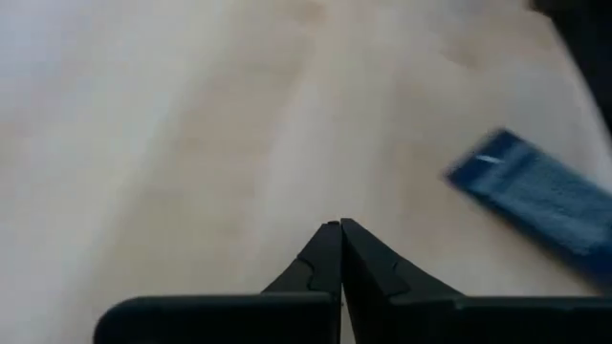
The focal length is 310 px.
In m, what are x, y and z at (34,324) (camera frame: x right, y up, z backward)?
(-0.080, -0.044, -0.090)

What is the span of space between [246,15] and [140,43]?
0.05 meters

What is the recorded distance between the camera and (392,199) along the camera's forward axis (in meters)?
0.12

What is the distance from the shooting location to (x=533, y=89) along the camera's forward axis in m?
0.16

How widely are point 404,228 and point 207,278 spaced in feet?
0.23

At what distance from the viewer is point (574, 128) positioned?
14.6 cm

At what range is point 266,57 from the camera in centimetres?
14.9

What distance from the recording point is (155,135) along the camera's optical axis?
123 mm

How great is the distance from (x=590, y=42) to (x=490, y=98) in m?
0.05

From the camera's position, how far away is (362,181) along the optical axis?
0.402 ft

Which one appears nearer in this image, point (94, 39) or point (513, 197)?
point (513, 197)

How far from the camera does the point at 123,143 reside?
0.12 m

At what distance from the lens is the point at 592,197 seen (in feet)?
0.41

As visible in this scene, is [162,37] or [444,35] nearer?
[162,37]

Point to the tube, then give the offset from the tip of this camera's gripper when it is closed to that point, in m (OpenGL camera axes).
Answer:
[535, 199], offset (0.081, 0.009, -0.013)

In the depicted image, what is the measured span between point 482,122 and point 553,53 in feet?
0.25

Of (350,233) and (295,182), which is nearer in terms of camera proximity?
(350,233)

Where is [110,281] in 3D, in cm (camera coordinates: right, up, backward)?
(-6.3, -3.4, -9.7)
